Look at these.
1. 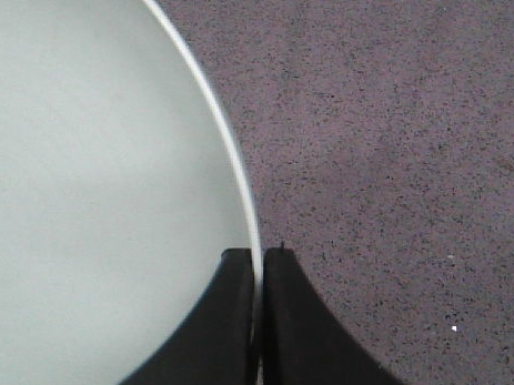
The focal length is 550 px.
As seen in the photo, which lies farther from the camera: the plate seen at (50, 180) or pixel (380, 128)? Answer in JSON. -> {"value": "pixel (380, 128)"}
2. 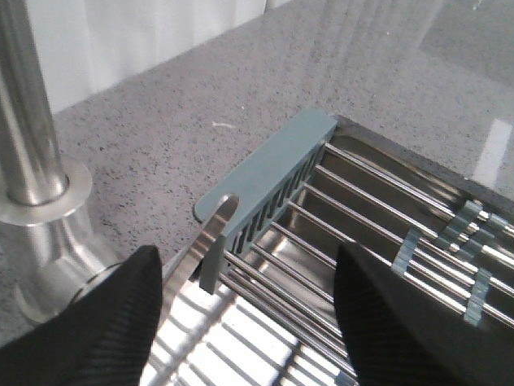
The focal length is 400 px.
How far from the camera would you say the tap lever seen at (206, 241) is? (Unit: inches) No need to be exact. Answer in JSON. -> {"value_in": 8}
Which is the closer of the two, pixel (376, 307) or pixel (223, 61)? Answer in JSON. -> {"value": "pixel (376, 307)"}
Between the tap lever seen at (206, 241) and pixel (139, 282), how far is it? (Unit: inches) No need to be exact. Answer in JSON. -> {"value_in": 4}
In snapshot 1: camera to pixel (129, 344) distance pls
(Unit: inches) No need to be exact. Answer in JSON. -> {"value_in": 6}
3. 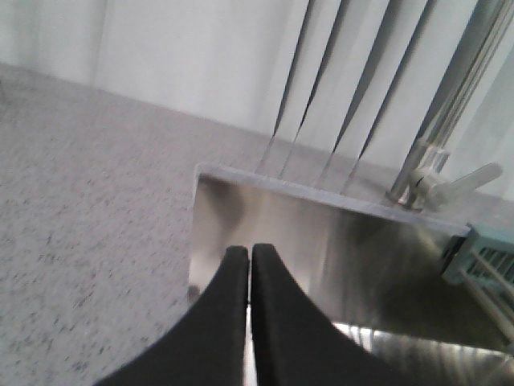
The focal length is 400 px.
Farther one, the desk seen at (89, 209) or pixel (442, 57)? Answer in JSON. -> {"value": "pixel (442, 57)"}
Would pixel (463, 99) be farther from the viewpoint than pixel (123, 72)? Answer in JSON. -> {"value": false}
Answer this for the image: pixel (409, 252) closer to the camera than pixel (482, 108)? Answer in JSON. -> {"value": true}
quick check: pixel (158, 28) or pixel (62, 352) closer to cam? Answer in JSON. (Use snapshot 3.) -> {"value": "pixel (62, 352)"}
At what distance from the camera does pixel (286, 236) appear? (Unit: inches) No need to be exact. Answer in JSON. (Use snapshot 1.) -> {"value_in": 16}
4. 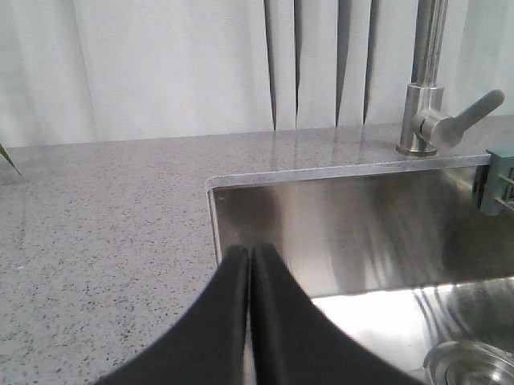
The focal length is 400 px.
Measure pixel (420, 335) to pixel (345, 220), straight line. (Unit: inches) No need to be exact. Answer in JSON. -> {"value_in": 7}
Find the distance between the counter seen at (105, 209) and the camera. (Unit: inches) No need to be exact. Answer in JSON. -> {"value_in": 16}
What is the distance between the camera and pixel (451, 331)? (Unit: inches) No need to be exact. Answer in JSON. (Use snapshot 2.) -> {"value_in": 3}
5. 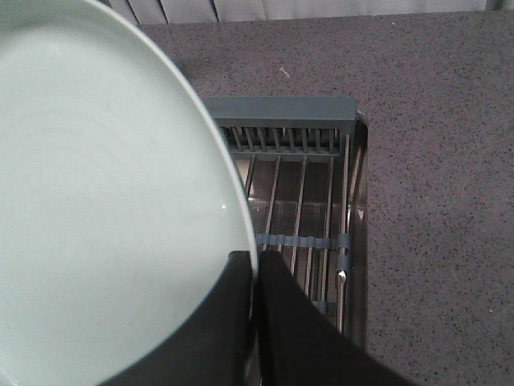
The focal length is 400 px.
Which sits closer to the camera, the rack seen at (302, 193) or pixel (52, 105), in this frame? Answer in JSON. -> {"value": "pixel (52, 105)"}
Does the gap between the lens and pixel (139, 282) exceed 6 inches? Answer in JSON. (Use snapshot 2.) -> {"value": false}
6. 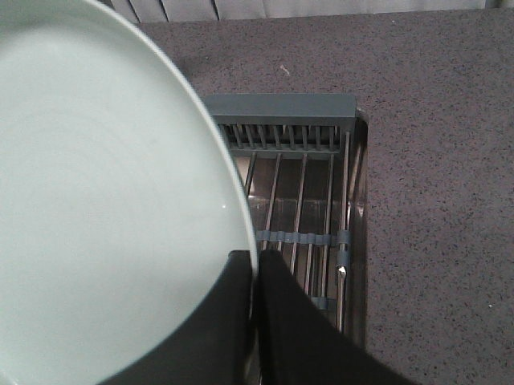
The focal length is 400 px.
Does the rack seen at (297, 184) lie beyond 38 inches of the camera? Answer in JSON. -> {"value": false}
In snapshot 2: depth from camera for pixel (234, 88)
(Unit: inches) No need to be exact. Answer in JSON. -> {"value_in": 16}
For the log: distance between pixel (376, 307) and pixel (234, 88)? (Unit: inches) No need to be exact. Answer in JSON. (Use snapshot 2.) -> {"value_in": 14}
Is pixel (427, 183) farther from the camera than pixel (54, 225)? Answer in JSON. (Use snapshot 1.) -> {"value": true}
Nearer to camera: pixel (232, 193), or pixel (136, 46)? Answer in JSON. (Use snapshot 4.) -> {"value": "pixel (232, 193)"}
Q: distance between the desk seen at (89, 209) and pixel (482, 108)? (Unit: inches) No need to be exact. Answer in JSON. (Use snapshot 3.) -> {"value_in": 25}
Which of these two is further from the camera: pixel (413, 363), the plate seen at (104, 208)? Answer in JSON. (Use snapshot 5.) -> {"value": "pixel (413, 363)"}
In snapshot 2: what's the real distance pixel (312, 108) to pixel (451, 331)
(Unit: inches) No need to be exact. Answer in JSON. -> {"value_in": 14}
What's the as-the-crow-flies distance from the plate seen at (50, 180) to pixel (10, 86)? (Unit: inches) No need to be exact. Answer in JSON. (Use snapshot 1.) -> {"value_in": 1}
